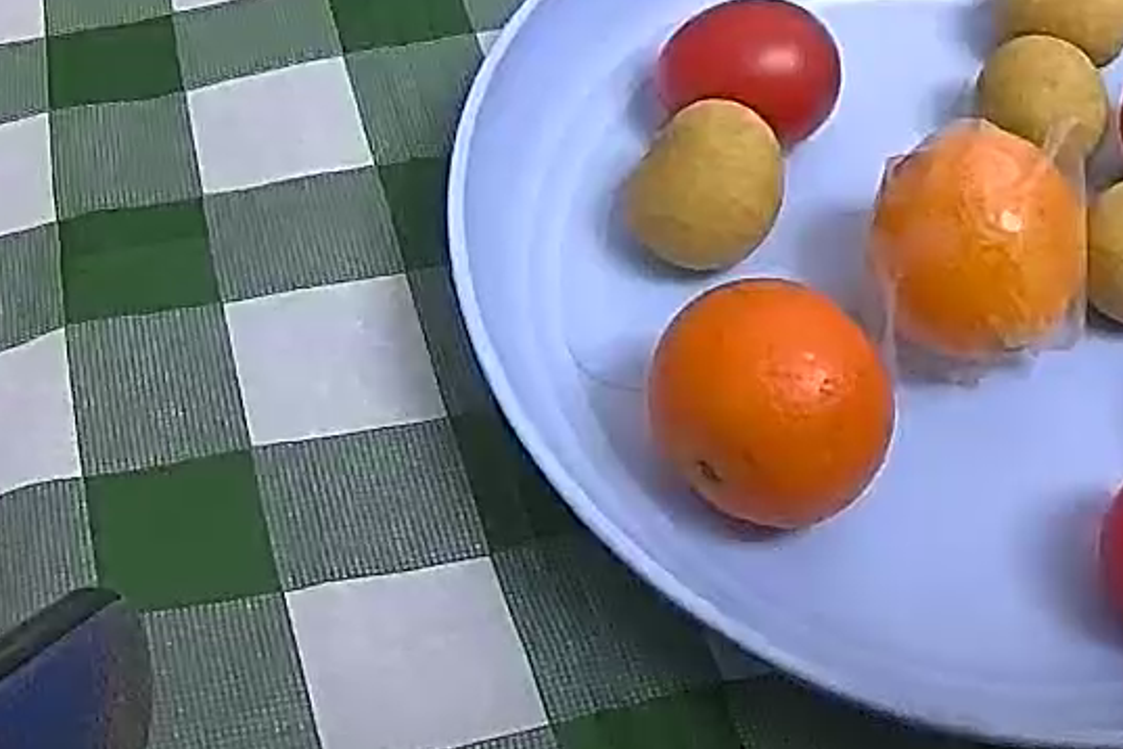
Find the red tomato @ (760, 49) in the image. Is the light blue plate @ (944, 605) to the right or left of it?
right
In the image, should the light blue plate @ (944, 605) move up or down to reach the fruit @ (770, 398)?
up
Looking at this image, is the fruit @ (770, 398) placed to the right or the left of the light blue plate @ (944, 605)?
left
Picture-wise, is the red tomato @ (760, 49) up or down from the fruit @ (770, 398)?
up
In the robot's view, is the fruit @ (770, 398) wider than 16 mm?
yes
